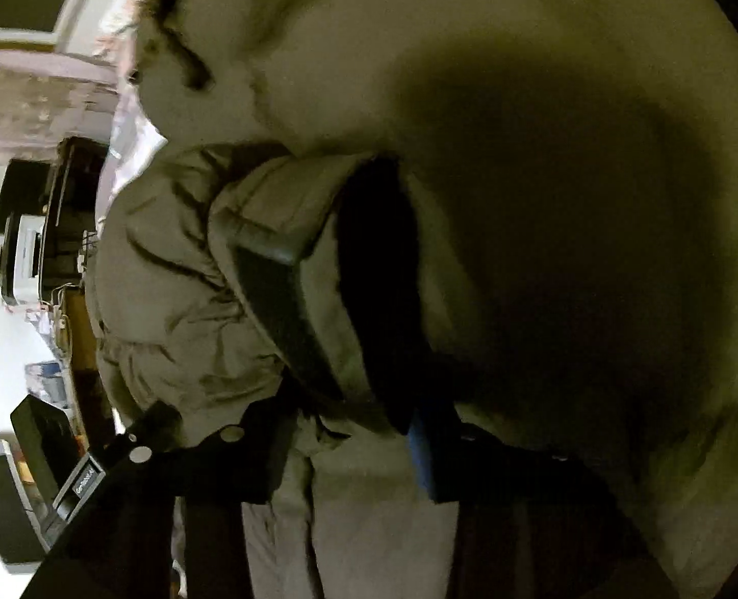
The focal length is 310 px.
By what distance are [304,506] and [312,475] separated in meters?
0.025

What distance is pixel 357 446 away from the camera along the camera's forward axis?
148mm

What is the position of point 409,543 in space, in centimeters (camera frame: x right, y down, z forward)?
(2.3, 12.9, 12.8)

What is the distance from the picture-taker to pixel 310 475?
0.167 metres

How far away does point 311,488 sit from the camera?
0.166 m

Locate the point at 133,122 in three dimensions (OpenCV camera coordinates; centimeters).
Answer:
(-53.1, -40.8, 48.0)

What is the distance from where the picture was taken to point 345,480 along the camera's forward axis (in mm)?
151

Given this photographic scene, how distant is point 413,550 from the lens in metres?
0.126

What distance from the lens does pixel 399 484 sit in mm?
135

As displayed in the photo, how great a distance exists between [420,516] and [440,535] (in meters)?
0.016

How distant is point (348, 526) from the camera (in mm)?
146

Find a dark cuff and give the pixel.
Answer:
[278,289]

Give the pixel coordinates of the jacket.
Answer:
(533,177)

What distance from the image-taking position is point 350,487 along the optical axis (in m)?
0.149

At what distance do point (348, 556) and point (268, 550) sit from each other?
9.2 centimetres
